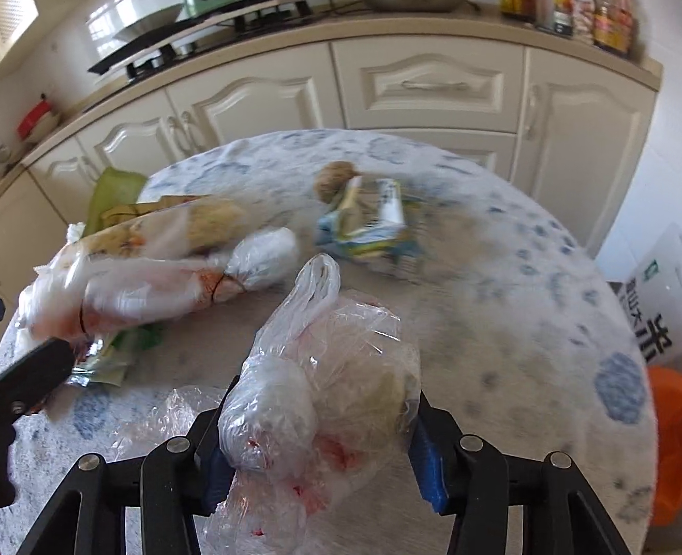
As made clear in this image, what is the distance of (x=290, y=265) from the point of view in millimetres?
171

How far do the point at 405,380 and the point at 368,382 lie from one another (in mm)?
13

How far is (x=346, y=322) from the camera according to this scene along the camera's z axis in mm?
114

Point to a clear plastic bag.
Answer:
(323,373)

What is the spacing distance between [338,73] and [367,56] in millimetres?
73

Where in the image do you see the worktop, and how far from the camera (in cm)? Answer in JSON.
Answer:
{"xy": [509, 281], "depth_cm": 16.2}

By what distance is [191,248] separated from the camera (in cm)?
17.6

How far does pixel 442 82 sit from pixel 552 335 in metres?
0.608

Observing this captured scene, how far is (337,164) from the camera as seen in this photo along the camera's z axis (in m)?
0.218

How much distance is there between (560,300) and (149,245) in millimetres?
239

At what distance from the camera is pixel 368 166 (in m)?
0.249

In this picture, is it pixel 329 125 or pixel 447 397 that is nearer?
pixel 447 397

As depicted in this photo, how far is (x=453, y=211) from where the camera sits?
0.667ft

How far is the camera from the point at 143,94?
588 millimetres

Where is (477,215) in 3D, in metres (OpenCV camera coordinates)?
(0.091, -0.042, 0.198)

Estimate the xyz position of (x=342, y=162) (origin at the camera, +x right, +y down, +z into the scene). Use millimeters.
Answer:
(2, -83, 220)

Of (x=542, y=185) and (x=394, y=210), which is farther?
(x=542, y=185)

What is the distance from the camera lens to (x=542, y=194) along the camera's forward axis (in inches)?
28.38

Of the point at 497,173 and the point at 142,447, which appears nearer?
the point at 142,447
